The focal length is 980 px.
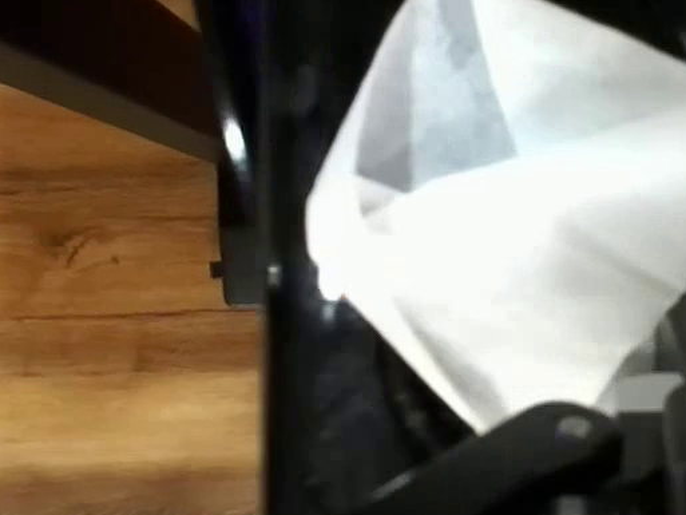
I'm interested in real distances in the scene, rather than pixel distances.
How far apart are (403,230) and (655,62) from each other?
0.175 ft

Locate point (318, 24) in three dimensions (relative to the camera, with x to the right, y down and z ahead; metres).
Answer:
(-0.004, -0.043, 0.187)

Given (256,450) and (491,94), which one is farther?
(256,450)

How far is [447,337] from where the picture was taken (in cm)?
17.0

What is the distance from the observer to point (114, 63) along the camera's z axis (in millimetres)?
633

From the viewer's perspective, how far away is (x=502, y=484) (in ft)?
0.348

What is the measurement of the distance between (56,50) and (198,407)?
638 mm

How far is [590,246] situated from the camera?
0.538 feet

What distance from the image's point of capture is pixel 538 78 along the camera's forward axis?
0.172 meters

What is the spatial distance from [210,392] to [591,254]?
100.1 centimetres

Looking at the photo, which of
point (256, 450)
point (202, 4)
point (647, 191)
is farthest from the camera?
point (256, 450)

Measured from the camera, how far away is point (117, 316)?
1.160m

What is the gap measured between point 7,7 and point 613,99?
417 mm

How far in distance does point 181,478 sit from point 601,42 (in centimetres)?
103.6

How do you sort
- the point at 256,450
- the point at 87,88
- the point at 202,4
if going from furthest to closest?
the point at 256,450 → the point at 87,88 → the point at 202,4

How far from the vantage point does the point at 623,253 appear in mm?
162

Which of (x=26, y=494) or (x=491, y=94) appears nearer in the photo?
(x=491, y=94)

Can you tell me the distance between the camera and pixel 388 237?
0.175 m

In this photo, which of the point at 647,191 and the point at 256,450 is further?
the point at 256,450

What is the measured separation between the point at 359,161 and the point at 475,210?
23 mm

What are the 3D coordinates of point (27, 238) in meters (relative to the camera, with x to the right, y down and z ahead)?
(-0.342, -0.020, 1.185)

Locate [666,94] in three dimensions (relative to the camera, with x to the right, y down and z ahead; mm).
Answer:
(56, -29, 166)

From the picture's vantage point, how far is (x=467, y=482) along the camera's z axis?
10.8 cm
